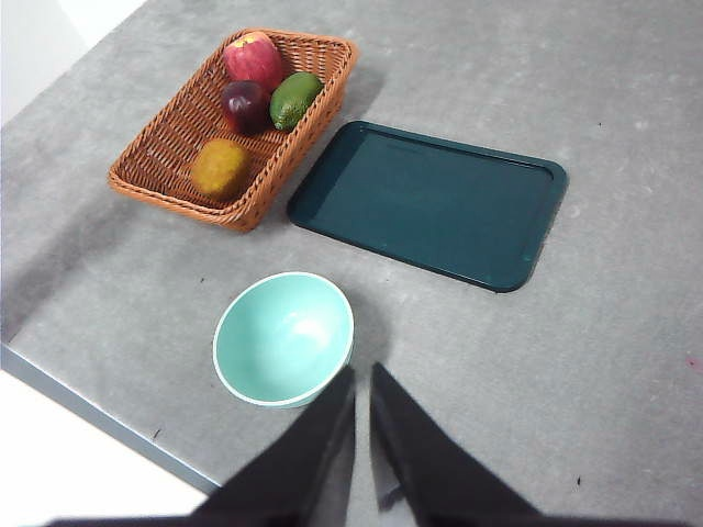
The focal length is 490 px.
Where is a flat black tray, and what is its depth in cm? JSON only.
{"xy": [427, 203], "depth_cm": 52.1}
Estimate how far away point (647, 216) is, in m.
0.47
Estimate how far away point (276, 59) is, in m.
0.62
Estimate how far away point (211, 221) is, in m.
0.49
